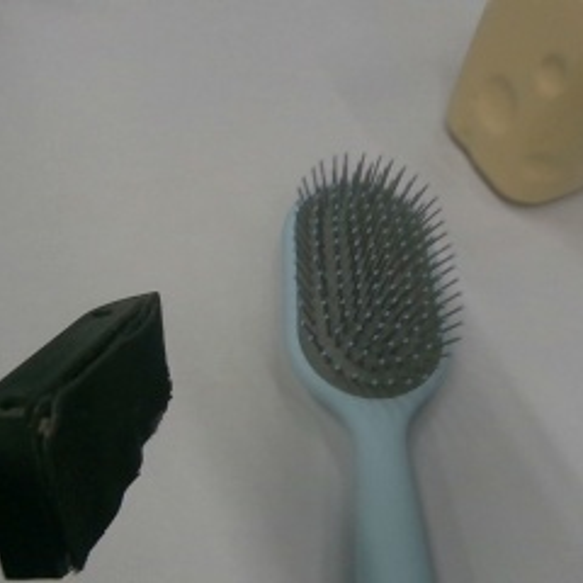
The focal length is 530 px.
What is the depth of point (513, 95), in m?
0.25
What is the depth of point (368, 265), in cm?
22.1
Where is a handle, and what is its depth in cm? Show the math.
Pixel: (392, 545)
Opposite edges: (356, 500), (419, 498)
Apparent size = √((419 − 356)² + (500 − 498)²) = 63 px
Real size ≈ 2.3 cm
Depth = focal length × real size / apparent size = 530 × 2.3 / 63 = 19.3 cm
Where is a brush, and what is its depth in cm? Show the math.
Pixel: (370, 324)
Opposite edges: (295, 370), (445, 370)
Apparent size = 445 − 295 = 150 px
Real size ≈ 6.2 cm
Depth = focal length × real size / apparent size = 530 × 6.2 / 150 = 21.9 cm
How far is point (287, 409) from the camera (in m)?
0.22
